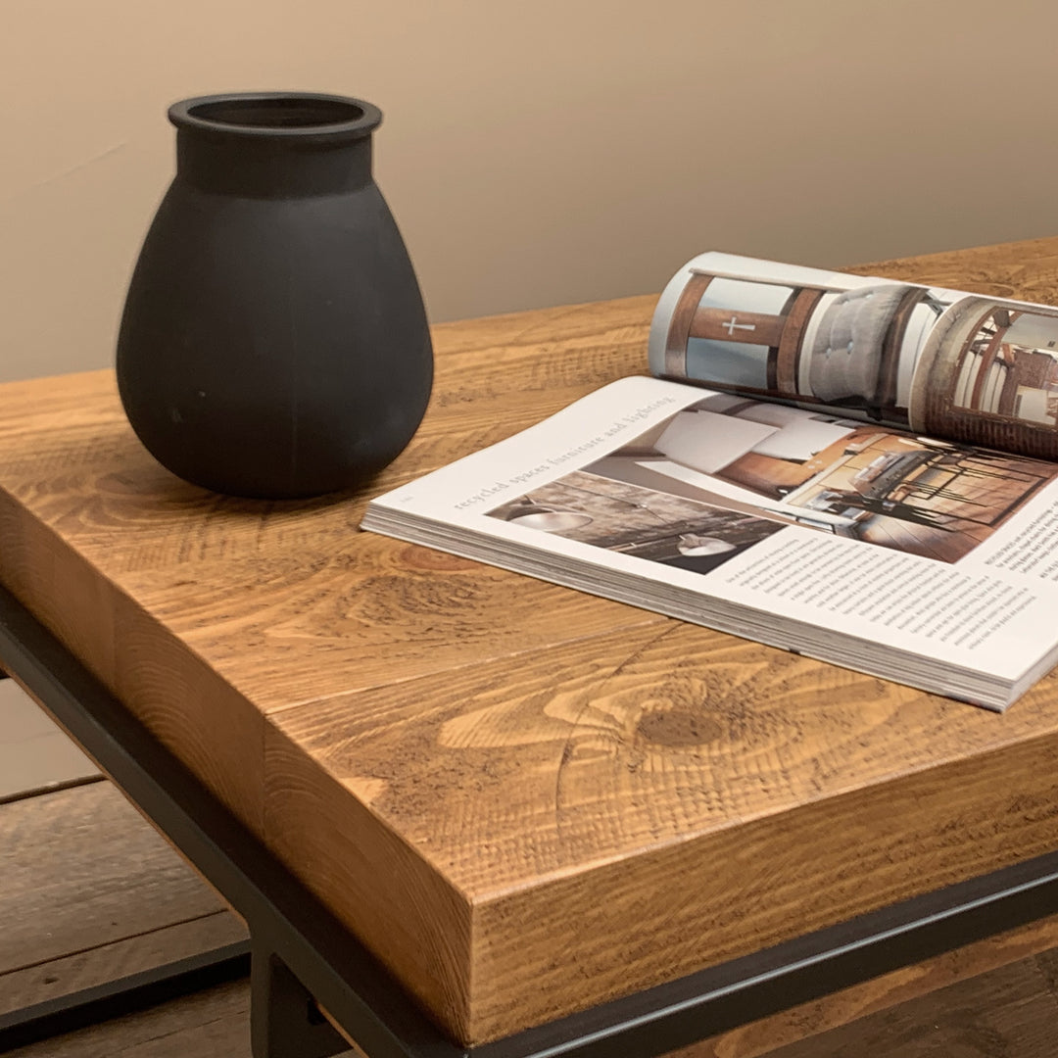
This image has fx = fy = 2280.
Judging by the image, how wide do you think the matte black ceramic vase at [273, 303] is (inches)? -> 4.8
Work out how far the matte black ceramic vase at [273, 303] is from the camera's viewpoint. Report lengths in inches. -> 37.3
If I drew a straight line from the matte black ceramic vase at [273, 303] to the vase neck at [269, 166], how long would it be (inches)? -> 2.2
longest dimension the vase neck
Report lengths in inches. -> 3.2
